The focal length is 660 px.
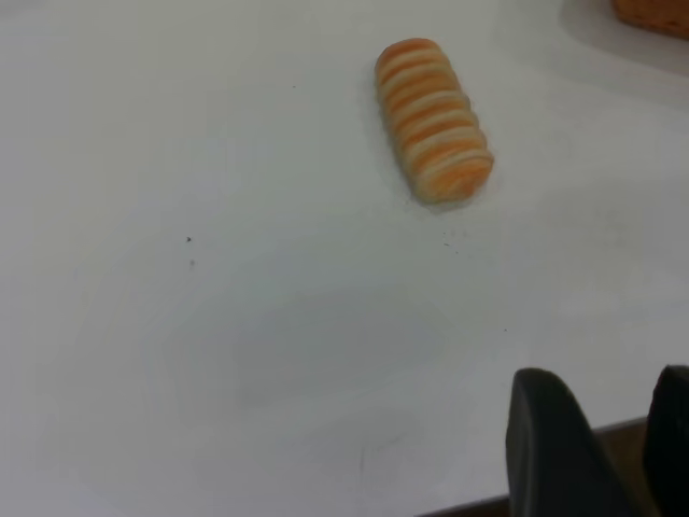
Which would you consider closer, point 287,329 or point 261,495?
point 261,495

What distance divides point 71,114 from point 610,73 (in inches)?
17.91

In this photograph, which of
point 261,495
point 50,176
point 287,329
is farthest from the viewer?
point 50,176

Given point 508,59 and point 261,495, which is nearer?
point 261,495

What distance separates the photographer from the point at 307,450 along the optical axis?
425 mm

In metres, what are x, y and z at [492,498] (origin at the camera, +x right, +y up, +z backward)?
(0.086, -0.142, -0.405)

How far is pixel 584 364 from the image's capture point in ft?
1.441

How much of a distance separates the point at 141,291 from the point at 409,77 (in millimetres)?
258

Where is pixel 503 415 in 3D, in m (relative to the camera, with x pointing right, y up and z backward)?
(0.097, -0.096, -0.426)

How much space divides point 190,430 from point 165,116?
0.271 meters

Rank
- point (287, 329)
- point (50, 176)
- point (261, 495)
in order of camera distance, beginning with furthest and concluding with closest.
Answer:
point (50, 176) → point (287, 329) → point (261, 495)

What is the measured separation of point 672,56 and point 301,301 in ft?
1.215

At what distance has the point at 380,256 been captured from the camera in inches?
19.13

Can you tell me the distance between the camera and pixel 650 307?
455 mm

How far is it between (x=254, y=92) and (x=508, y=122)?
215 mm

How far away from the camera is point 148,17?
62.3cm

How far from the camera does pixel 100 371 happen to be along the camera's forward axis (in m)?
0.460

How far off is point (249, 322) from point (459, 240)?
0.165m

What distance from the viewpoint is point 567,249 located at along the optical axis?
1.570 ft

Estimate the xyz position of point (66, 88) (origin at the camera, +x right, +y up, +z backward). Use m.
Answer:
(-0.250, 0.156, -0.584)

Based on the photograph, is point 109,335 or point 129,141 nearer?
point 109,335

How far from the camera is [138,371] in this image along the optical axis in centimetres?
45.8

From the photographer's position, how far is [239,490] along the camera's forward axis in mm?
417
